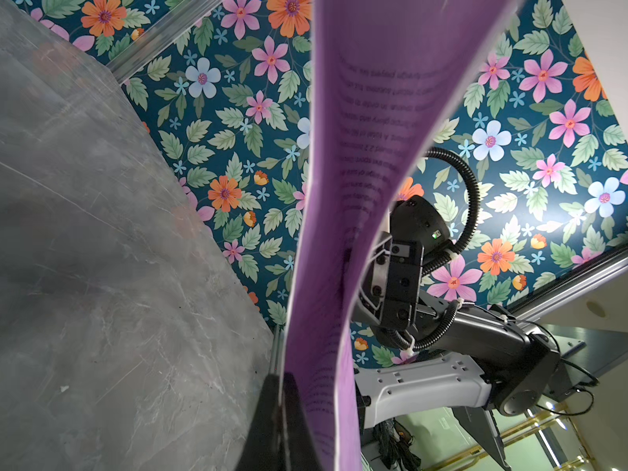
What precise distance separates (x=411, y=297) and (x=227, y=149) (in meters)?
0.575

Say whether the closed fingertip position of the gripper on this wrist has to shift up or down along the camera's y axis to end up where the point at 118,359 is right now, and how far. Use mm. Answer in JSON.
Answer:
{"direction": "down", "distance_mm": 63}

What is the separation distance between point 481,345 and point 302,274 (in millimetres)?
387

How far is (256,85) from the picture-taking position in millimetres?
620

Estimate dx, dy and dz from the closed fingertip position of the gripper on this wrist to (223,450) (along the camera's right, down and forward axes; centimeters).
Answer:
(-10.1, 19.8, 21.7)

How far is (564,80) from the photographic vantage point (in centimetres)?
66.8

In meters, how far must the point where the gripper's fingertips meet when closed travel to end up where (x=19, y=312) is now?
0.230

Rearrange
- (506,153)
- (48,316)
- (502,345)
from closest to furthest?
1. (48,316)
2. (502,345)
3. (506,153)

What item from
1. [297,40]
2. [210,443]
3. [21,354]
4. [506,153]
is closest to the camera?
[21,354]

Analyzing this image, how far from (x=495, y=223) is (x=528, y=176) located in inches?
4.96

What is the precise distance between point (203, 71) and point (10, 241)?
1.820 ft

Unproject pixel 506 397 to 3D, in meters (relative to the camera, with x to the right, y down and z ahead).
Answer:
(0.265, 0.212, 0.398)

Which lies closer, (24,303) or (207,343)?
(24,303)

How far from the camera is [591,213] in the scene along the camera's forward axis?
730mm

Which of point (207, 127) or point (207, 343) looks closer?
point (207, 343)

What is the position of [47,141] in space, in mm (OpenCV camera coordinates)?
(-322, -107, 282)

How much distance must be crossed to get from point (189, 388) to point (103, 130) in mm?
408

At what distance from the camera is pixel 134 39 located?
0.538m

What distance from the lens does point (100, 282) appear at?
258 mm

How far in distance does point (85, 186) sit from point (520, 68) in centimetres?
88.7

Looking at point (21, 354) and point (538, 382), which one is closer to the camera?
point (21, 354)

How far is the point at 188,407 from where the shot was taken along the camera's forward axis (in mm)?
292

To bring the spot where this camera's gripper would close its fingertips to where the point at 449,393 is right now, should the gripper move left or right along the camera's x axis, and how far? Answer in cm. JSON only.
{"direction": "right", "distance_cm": 20.1}

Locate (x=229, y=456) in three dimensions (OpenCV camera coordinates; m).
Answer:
(-0.106, 0.259, 0.316)

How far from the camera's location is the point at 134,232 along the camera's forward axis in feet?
1.157

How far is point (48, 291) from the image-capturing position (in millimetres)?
204

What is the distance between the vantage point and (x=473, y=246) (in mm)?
731
